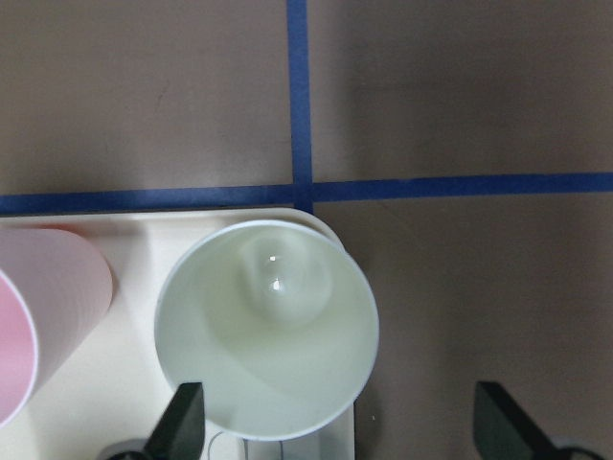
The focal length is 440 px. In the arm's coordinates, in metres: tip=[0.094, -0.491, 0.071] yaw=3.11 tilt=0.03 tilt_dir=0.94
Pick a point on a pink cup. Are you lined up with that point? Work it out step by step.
Pink cup: at (56, 285)
Where the gripper would land: (343, 390)
Gap right in the picture ~ -0.110 m
Gap up in the picture ~ 0.037 m
Picture right, in the arm's axes = (cos(yaw), sin(yaw)) = (cos(3.11), sin(3.11)) = (-1.000, 0.032)
Picture up, in the arm's axes = (-sin(yaw), cos(yaw)) = (-0.032, -1.000)
Move = gap right * picture right + gap up * picture up = -0.110 * (-1.000, 0.032) + 0.037 * (-0.032, -1.000) = (0.109, -0.041) m
Goal = tip + move = (0.094, -0.491) + (0.109, -0.041) = (0.203, -0.532) m
Length of the move = sqrt(0.109**2 + (-0.041)**2) = 0.116 m
Lined up (within 0.02 m)? 0.116 >= 0.02, so no
